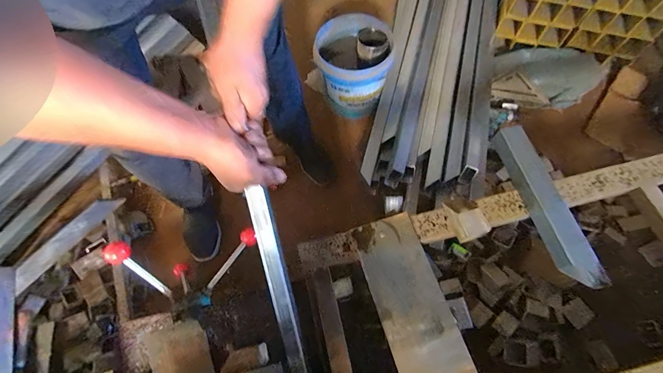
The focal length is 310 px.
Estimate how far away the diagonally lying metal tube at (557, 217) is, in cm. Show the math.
Opposite edges: (500, 128), (592, 288)
Real size ≈ 31.3 cm
Size in pixels = √((592 - 500)² + (288 - 128)²) = 185 px
Depth = focal length × real size / size in pixels = 310 × 31.3 / 185 = 52.4 cm
